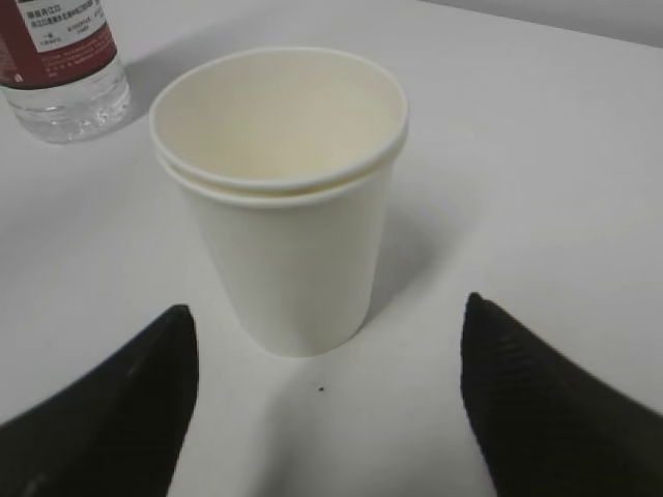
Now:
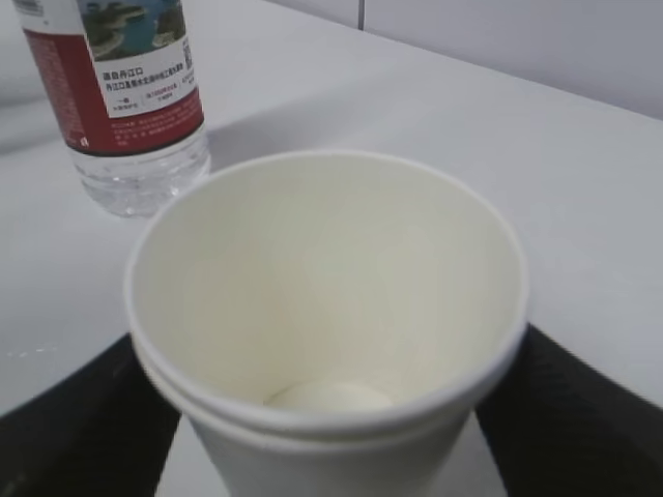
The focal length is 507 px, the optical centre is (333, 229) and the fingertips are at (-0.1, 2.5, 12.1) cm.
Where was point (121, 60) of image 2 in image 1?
[41, 0]
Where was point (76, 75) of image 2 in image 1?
[3, 16]
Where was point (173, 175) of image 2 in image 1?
[99, 101]
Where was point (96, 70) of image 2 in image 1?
[21, 10]
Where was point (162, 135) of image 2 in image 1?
[85, 64]
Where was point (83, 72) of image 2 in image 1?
[9, 14]
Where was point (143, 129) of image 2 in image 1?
[69, 60]
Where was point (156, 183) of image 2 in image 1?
[87, 110]
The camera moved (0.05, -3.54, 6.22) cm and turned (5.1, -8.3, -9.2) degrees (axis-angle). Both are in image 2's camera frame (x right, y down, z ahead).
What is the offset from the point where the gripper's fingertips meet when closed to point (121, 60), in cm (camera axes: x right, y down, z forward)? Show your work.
Match in image 1: (41, 0)
Lens distortion: small
With the camera's turn undone = (41, 0) rotated by (-5.1, 8.3, 9.2) degrees = (172, 31)
Parallax in x = 172 − 121 = 51 px
Pixels from centre = 172 − 333 = -161 px
Depth = (focal length × move right − pixels from centre × move ahead) ÷ parallax = (507 × 0.05 − (-161) × 6.22) ÷ 51 = (25.35 − (-1001.42)) ÷ 51 = 1026.77 ÷ 51 = 20.1 cm
Right of the camera = (x − centre x) × depth ÷ focal length = (121 − 333) × 20.1 ÷ 507 = -8.4 cm
Down from the camera = (y − centre y) × depth ÷ focal length = (60 − 229) × 20.1 ÷ 507 = -6.7 cm
From the fingertips = (right, down, depth) − fingertips = (-8.4, -6.7, 20.1) − (-0.1, 2.5, 12.1) = (-8.3, -9.2, 8.0) cm
If I closed now, would that point be between the fingertips? no
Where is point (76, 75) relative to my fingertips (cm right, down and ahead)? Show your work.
Match in image 1: (3, 16)
Lens distortion: small
With the camera's turn undone = (3, 16) rotated by (-5.1, 8.3, 9.2) degrees = (138, 41)
Parallax in x = 138 − 76 = 62 px
Pixels from centre = 138 − 333 = -195 px
Depth = (focal length × move right − pixels from centre × move ahead) ÷ parallax = (507 × 0.05 − (-195) × 6.22) ÷ 62 = (25.35 − (-1212.9)) ÷ 62 = 1238.25 ÷ 62 = 20.0 cm
Right of the camera ≈ -10.0 cm
Down from the camera ≈ -6.0 cm
From the fingertips = (right, down, depth) − fingertips = (-10.0, -6.0, 20.0) − (-0.1, 2.5, 12.1) = (-9.9, -8.5, 7.9) cm
If I closed now, would that point be between the fingertips? no
